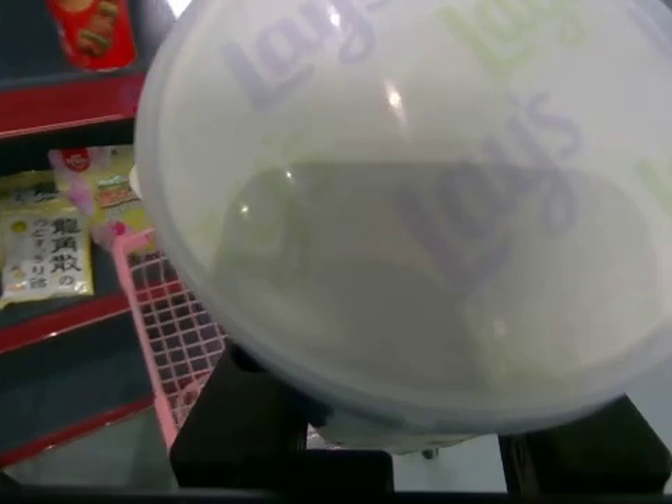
### At what distance from the camera does the spot at pixel (20, 273) appear? A rough figure will do.
30 inches

### Please tell me the depth of the spot at pixel (87, 457) as seen from the camera. A rough figure will do.
43 inches

### I'm wondering how far the spot at pixel (105, 272) is from the spot at pixel (88, 422). A rough figure will do.
18 inches

### What's the camera's distance to the spot at pixel (115, 300)? A rough figure will do.
32 inches

### From the camera, how far is the spot at pixel (130, 419)? A rough figure will do.
45 inches

### Estimate how far the spot at pixel (115, 300) lies from the spot at pixel (16, 170) in the physical scene. A rough figure will do.
13 inches

### If I'm looking through this camera, how far away is the spot at pixel (105, 272)? A rough figure will do.
32 inches

### Tell me the distance from the viewpoint to the spot at pixel (16, 170). A rough figure will do.
34 inches

